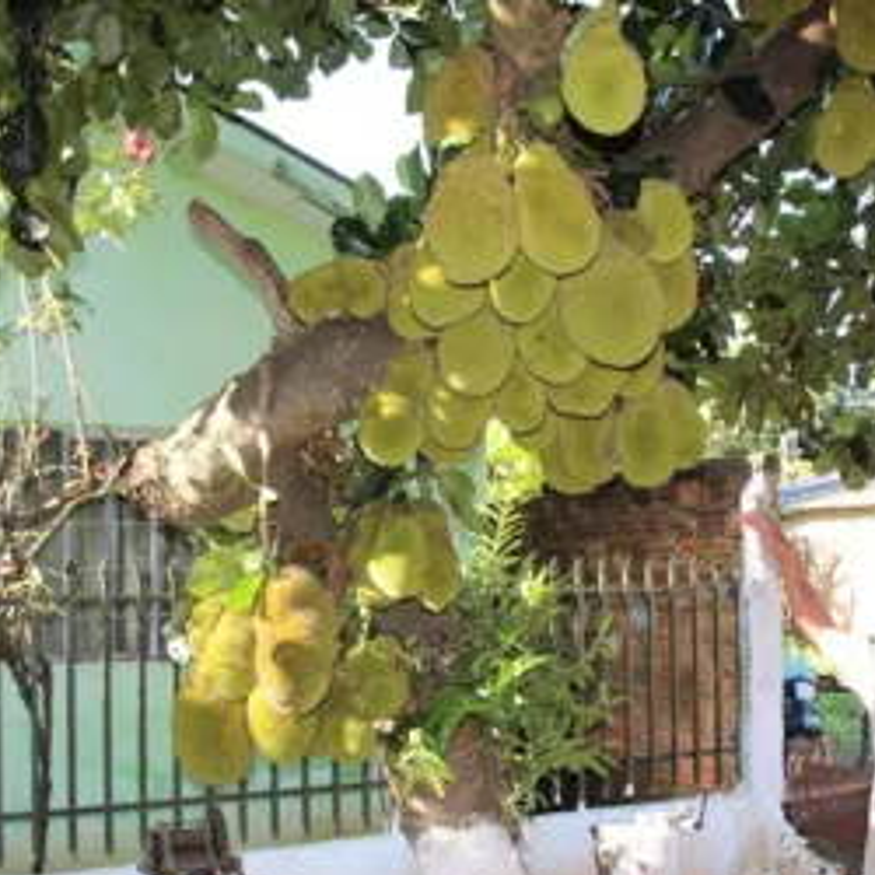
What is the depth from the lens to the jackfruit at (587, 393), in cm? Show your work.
Edges: (556, 413), (626, 370)
True size across the line of sight ~ 9.8 cm
Size in pixels = sqrt((626 - 556)**2 + (413 - 370)**2) = 82 px
Focal length ~ 1450 px
Depth = focal length * true size / size in pixels = 1450 * 9.8 / 82 = 173.3 cm
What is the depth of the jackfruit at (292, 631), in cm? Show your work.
Edges: (300, 566), (289, 714)
True size across the line of sight ~ 18.6 cm
Size in pixels = sqrt((300 - 289)**2 + (714 - 566)**2) = 148 px
Depth = focal length * true size / size in pixels = 1450 * 18.6 / 148 = 182.2 cm
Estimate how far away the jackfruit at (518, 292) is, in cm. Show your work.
Edges: (540, 270), (501, 318)
True size across the line of sight ~ 6.8 cm
Size in pixels = sqrt((540 - 501)**2 + (318 - 270)**2) = 62 px
Depth = focal length * true size / size in pixels = 1450 * 6.8 / 62 = 159.0 cm
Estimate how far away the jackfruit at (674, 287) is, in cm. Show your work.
Edges: (672, 261), (681, 327)
True size across the line of sight ~ 8.0 cm
Size in pixels = sqrt((681 - 672)**2 + (327 - 261)**2) = 67 px
Depth = focal length * true size / size in pixels = 1450 * 8.0 / 67 = 173.1 cm
